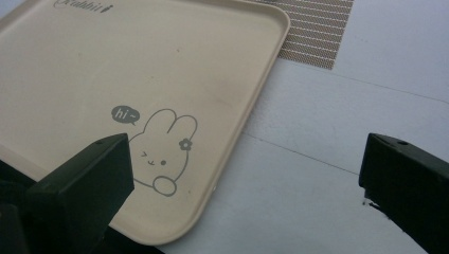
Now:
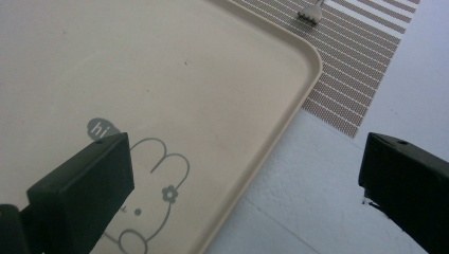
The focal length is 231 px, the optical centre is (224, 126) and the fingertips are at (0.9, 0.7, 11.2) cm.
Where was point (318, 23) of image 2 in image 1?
out of view
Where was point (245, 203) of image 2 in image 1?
[248, 138]
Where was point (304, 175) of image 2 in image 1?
[294, 106]
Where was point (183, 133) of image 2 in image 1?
[187, 100]
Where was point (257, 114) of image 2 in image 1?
[244, 72]
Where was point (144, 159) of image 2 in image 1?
[160, 125]
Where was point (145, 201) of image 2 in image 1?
[167, 154]
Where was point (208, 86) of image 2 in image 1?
[199, 61]
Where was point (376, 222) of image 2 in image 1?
[364, 127]
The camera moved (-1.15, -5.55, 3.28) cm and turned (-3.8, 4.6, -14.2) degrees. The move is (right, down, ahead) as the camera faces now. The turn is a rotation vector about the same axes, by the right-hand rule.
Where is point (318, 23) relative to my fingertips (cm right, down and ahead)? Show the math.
Match in image 1: out of view, so can't triangulate
Depth ≈ 25.8 cm
Right of the camera ≈ 10.6 cm
Down from the camera ≈ -11.7 cm
Offset = (right, down, depth) - fingertips = (10.6, -11.7, 25.8) - (0.9, 0.7, 11.2) = (9.7, -12.4, 14.6) cm
Between the fingers? no
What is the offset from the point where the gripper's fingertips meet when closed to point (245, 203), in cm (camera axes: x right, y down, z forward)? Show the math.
Match in image 1: (248, 138)
Lens distortion: small
With the camera's turn undone = (248, 138) rotated by (3.8, -4.6, 14.2) degrees = (228, 126)
Shift in y = 126 - 203 = -77 px
Pixels from centre = 126 - 126 = 0 px
Depth = (focal length * move down - pixels from centre * move ahead) / shift = (231 * (-5.55) - 0 * 3.28) / (-77) = (-1282.05 - 0) / (-77) = -1282.05 / (-77) = 16.6 cm
Right of the camera = (x - centre x) * depth / focal length = (245 - 224) * 16.6 / 231 = 1.5 cm
Down from the camera = (y - centre y) * depth / focal length = (203 - 126) * 16.6 / 231 = 5.5 cm
Offset = (right, down, depth) - fingertips = (1.5, 5.5, 16.6) - (0.9, 0.7, 11.2) = (0.6, 4.8, 5.4) cm
Between the fingers? no
